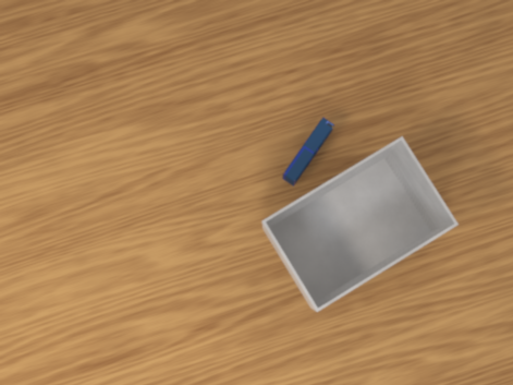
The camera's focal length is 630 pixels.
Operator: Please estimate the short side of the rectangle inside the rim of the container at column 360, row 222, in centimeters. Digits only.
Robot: 7.3
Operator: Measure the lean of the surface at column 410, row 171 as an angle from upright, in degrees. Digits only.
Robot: 0
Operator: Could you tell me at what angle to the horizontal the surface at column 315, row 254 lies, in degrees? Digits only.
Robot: 0
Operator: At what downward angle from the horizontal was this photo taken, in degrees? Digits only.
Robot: 82
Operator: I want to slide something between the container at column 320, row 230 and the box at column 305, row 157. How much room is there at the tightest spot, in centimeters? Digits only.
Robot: 1.7
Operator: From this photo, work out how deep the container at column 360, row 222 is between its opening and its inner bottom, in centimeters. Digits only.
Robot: 7.1
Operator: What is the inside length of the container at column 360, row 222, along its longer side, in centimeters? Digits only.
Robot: 11.8
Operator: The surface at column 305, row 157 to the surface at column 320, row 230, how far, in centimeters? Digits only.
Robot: 6.4
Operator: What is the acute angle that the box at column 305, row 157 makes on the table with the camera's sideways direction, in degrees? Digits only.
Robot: 55
